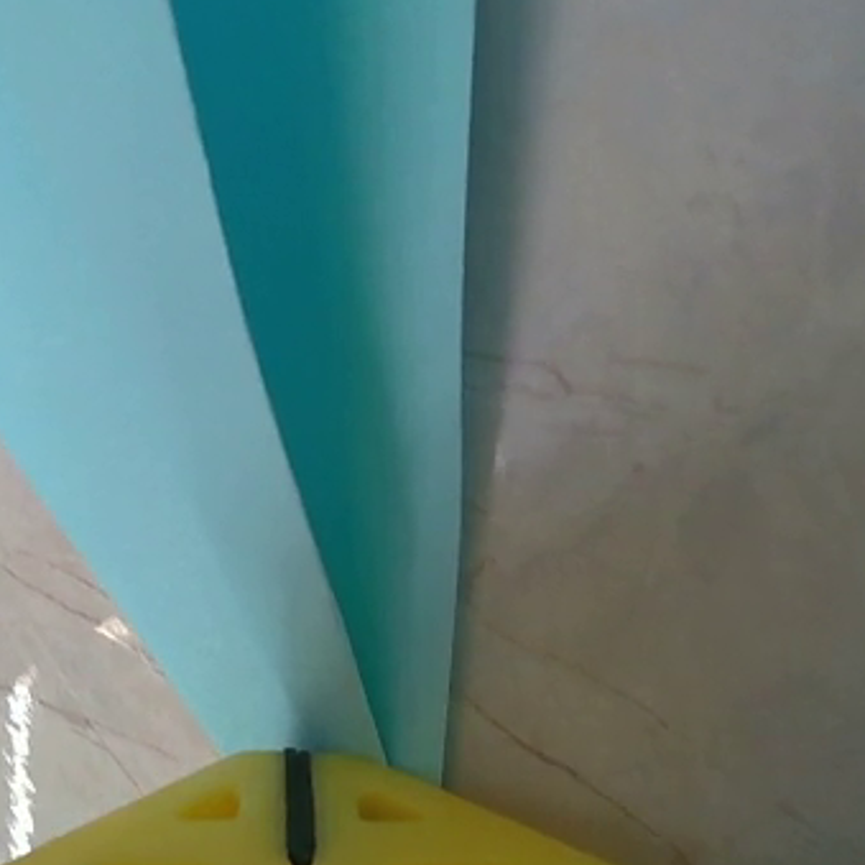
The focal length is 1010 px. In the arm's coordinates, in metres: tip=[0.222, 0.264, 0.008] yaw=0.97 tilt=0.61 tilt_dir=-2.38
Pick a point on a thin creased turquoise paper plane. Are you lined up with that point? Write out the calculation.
Thin creased turquoise paper plane: pixel (54, 133)
Spot straight below the gripper: (315, 799)
Error right in the image ≈ -0.024 m
Error up in the image ≈ 0.060 m
Image right, in the arm's axes = (cos(yaw), sin(yaw)) = (cos(0.97), sin(0.97)) = (0.565, 0.825)
Image up, in the arm's axes = (-sin(yaw), cos(yaw)) = (-0.825, 0.565)
Move = error right × image right + error up × image up = -0.024 × (0.565, 0.825) + 0.060 × (-0.825, 0.565) = (-0.063, 0.014) m
New position = tip + move = (0.222, 0.264) + (-0.063, 0.014) = (0.159, 0.278) m
Distance to move = √((-0.063)² + 0.014²) = 0.065 m
Lined up (within 0.02 m)? 0.065 ≥ 0.02, so no
